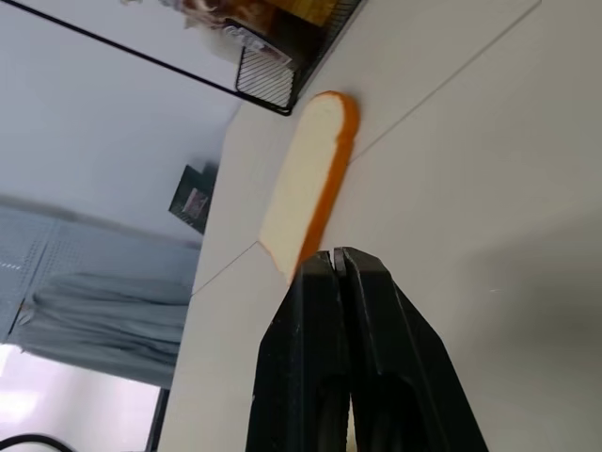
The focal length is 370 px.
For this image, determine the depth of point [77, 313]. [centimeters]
126.7 centimeters
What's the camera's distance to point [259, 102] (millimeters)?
390 millimeters
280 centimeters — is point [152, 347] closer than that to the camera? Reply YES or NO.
YES
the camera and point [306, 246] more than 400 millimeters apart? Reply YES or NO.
NO
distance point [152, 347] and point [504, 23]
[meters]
1.427 meters
